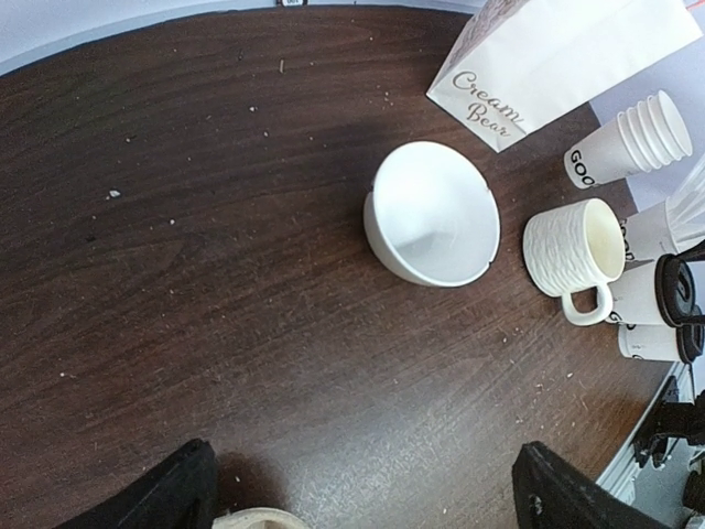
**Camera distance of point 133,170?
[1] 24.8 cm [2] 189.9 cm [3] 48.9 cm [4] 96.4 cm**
1

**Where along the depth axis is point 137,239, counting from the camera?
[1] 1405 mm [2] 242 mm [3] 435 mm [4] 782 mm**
2

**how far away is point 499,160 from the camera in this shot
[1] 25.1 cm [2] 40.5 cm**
2

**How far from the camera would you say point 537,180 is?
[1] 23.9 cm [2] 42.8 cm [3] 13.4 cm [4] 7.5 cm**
2

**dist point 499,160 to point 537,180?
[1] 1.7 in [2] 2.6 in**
2

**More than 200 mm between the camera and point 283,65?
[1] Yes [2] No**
1

